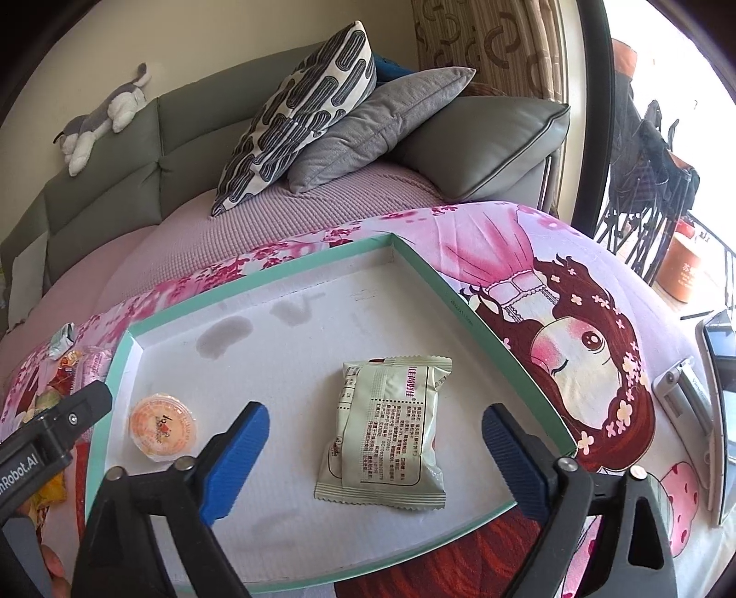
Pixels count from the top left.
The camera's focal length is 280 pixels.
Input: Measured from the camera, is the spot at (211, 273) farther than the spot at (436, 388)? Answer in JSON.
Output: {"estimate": true}
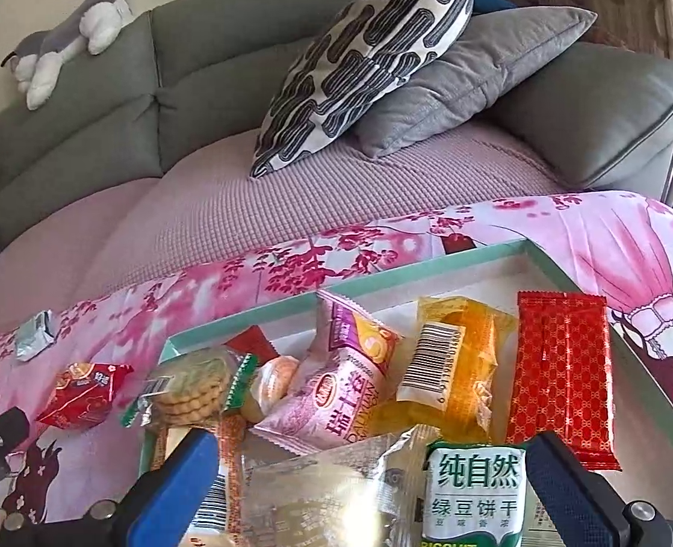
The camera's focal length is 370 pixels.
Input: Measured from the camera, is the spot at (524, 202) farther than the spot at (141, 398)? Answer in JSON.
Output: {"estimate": true}
